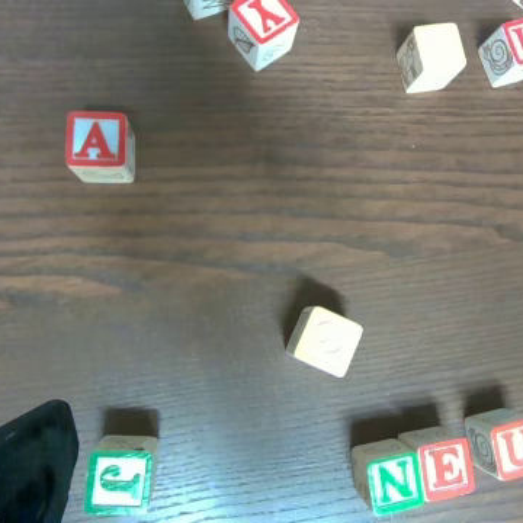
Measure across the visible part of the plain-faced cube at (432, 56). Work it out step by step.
Physical span ≈ 3.9 cm
Opposite edges: (400, 64), (462, 50)
Span in pixels = √((462 − 400)² + (64 − 50)²) = 64 px
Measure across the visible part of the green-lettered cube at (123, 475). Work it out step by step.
Physical span ≈ 3.0 cm
Opposite edges: (89, 472), (152, 479)
Span in pixels = √((152 − 89)² + (479 − 472)²) = 63 px
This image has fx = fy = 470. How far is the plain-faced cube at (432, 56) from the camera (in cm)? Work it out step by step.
Depth = focal length × physical span / span in pixels = 470 × 3.9 / 64 = 28.6 cm
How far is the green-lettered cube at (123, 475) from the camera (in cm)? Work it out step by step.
Depth = focal length × physical span / span in pixels = 470 × 3.0 / 63 = 22.4 cm
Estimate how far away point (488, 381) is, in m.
0.302
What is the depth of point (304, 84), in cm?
30.2
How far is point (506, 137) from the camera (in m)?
0.325
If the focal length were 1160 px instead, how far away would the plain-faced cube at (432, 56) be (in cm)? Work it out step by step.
Depth = focal length × physical span / span in pixels = 1160 × 3.9 / 64 = 70.7 cm
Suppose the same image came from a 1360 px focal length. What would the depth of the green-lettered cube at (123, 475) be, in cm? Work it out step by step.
Depth = focal length × physical span / span in pixels = 1360 × 3.0 / 63 = 64.8 cm
